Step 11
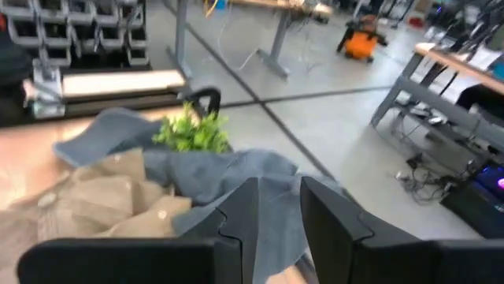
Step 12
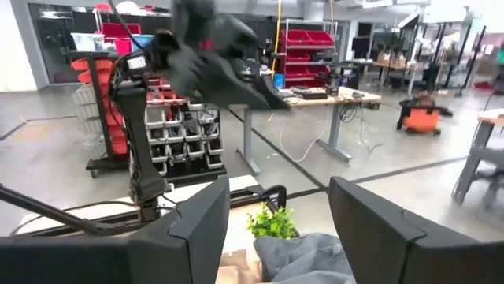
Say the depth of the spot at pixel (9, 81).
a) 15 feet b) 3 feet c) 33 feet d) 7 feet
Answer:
a
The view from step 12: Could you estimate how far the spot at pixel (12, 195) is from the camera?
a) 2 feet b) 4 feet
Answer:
a
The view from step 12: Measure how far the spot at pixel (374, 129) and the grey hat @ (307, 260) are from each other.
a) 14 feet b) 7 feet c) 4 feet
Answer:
a
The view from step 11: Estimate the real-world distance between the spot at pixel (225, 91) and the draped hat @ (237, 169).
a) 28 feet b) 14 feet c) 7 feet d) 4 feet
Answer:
c
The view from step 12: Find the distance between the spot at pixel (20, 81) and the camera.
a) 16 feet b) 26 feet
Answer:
a
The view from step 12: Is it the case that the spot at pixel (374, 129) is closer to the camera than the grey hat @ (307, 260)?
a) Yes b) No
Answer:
b
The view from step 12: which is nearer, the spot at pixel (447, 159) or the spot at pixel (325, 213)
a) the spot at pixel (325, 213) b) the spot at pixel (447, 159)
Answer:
a
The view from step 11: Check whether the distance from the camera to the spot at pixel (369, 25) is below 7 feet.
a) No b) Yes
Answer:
a
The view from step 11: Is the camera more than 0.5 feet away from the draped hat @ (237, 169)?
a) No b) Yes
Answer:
b
